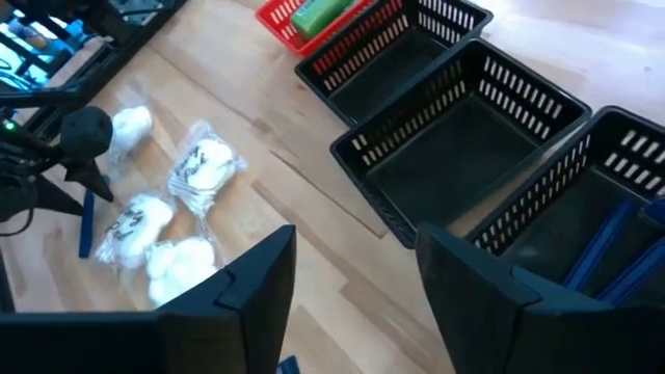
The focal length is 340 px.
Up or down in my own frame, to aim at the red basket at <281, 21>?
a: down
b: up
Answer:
b: up
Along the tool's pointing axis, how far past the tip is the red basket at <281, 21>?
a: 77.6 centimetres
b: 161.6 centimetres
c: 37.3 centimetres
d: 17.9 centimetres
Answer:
c: 37.3 centimetres
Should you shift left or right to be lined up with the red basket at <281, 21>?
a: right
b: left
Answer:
b: left
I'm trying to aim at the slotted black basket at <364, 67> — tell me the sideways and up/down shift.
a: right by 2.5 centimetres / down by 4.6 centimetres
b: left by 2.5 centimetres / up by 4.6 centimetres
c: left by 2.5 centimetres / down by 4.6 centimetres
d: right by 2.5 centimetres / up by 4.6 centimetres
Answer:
d: right by 2.5 centimetres / up by 4.6 centimetres
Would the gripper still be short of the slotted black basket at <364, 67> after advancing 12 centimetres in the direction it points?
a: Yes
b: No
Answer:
a: Yes
